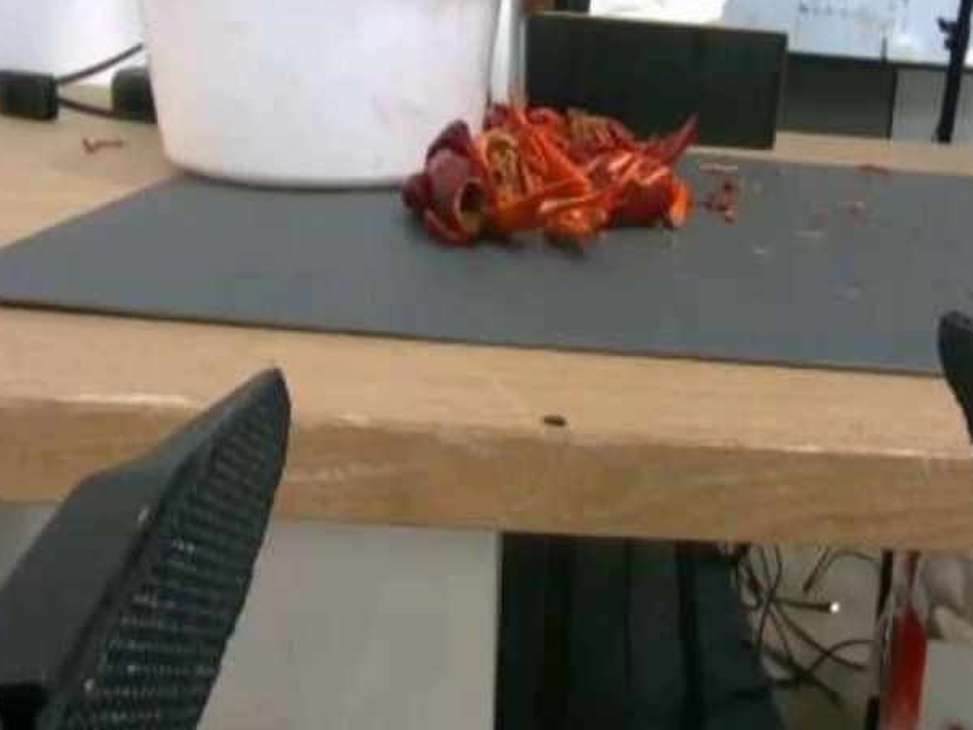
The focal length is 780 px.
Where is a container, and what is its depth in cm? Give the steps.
Location: (311, 68)
Edge pixels: (149, 51), (487, 85)
Apparent span = sqrt((487 - 149)^2 + (85 - 51)^2) = 340 px
True span ≈ 17.7 cm
Distance from the camera = focal length * true span / apparent span = 780 * 17.7 / 340 = 40.6 cm
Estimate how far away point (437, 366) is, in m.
0.225
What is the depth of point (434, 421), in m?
0.195
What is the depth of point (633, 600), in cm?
138.1
